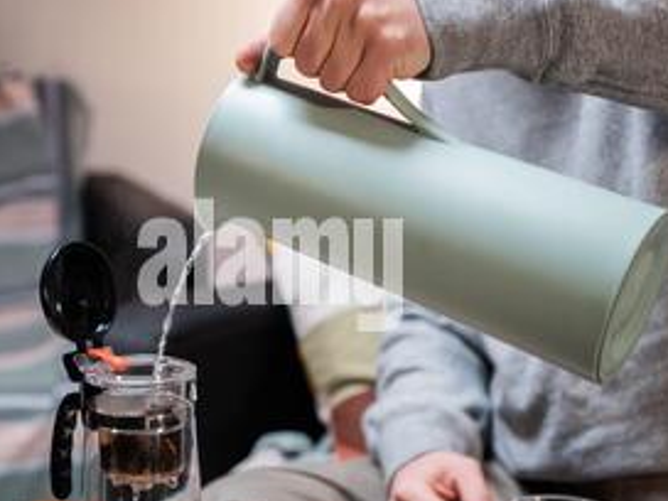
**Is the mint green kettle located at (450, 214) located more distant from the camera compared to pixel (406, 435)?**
no

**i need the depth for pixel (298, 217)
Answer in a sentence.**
The estimated depth of pixel (298, 217) from the camera is 122 cm.

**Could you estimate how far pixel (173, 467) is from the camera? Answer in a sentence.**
The range from the camera to pixel (173, 467) is 134 cm.

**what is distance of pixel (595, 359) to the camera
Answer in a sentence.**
Pixel (595, 359) is at a depth of 117 cm.

